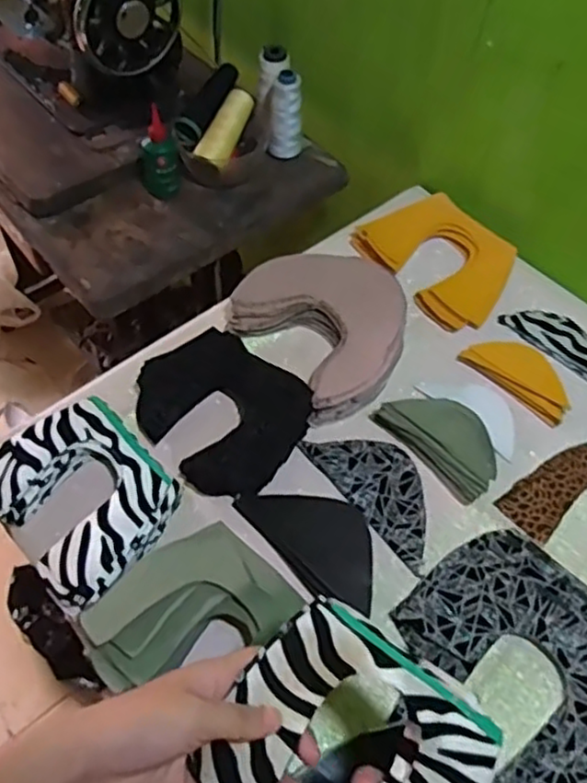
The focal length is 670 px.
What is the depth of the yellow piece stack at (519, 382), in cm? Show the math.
Opposite edges: (469, 346), (565, 415)
Physical size: about 11.9 cm
Size in the image = sqrt((565 - 469)^2 + (415 - 346)^2) = 118 px
Distance from the camera = focal length * physical size / size in the image = 670 * 11.9 / 118 = 67.6 cm
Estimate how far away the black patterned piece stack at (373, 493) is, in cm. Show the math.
Opposite edges: (301, 442), (420, 573)
Physical size: about 16.1 cm
Size in the image = sqrt((420 - 301)^2 + (573 - 442)^2) = 177 px
Distance from the camera = focal length * physical size / size in the image = 670 * 16.1 / 177 = 60.9 cm
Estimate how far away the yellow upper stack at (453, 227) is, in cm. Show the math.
Opposite edges: (363, 223), (485, 321)
Physical size: about 17.8 cm
Size in the image = sqrt((485 - 363)^2 + (321 - 223)^2) = 156 px
Distance from the camera = focal length * physical size / size in the image = 670 * 17.8 / 156 = 76.4 cm
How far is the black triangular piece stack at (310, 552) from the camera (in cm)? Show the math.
Opposite edges: (257, 495), (367, 617)
Physical size: about 14.4 cm
Size in the image = sqrt((367 - 257)^2 + (617 - 495)^2) = 164 px
Distance from the camera = focal length * physical size / size in the image = 670 * 14.4 / 164 = 58.8 cm
